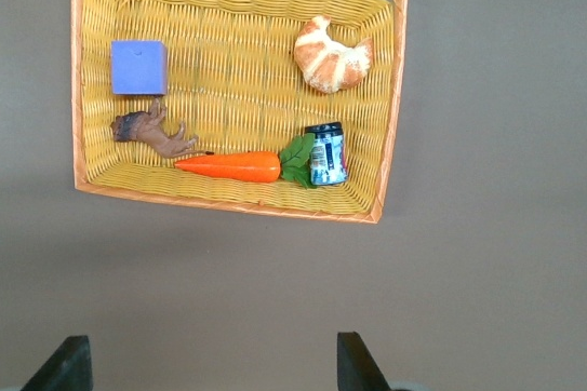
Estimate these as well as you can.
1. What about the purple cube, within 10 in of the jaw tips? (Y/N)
N
